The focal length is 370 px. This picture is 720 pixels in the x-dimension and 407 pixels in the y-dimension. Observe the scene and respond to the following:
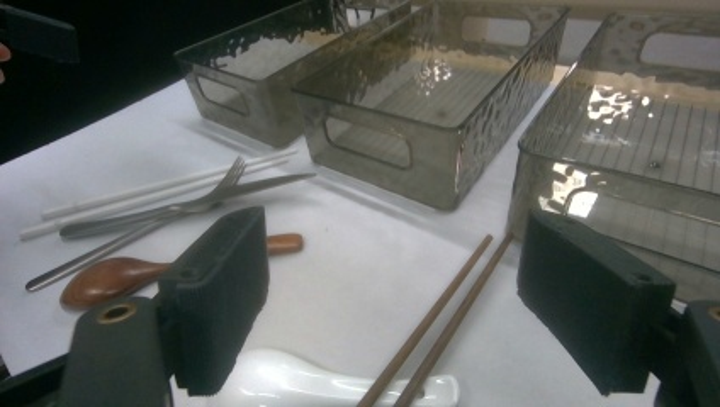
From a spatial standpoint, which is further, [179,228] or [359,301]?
[179,228]

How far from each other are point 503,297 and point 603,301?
0.567 ft

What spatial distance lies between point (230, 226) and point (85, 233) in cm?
31.1

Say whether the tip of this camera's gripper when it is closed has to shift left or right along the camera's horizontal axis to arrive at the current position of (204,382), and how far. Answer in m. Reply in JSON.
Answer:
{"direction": "left", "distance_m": 0.038}

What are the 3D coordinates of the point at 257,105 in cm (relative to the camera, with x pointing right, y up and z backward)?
(-9.7, 9.4, -35.2)

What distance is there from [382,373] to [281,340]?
67 millimetres

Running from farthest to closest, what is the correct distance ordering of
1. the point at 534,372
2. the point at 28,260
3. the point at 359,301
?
the point at 28,260 > the point at 359,301 > the point at 534,372

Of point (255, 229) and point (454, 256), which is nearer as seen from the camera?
point (255, 229)

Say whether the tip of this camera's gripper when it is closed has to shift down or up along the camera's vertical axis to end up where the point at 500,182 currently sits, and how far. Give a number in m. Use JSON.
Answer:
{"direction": "up", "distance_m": 0.025}

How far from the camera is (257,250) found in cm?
9.0

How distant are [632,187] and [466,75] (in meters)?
0.30

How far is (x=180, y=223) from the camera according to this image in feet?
1.04

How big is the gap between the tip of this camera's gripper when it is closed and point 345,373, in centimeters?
13.0

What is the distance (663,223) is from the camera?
0.19 metres

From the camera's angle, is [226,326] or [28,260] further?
[28,260]

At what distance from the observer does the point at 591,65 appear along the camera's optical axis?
0.35 metres

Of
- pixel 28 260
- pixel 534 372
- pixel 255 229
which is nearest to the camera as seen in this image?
pixel 255 229

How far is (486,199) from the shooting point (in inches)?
11.53

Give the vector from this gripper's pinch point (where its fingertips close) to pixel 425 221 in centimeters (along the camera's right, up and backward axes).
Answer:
(4.2, -0.7, -17.1)

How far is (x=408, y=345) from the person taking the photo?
0.21 metres

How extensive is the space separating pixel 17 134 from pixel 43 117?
0.04 metres

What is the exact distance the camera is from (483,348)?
8.16 inches

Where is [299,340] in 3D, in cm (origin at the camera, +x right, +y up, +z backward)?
(-3.7, -8.3, -22.5)

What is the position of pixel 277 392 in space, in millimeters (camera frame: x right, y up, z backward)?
(-43, -100, -194)

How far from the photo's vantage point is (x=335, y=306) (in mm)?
239

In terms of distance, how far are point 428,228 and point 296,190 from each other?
0.12 metres

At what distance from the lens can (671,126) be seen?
1.088 ft
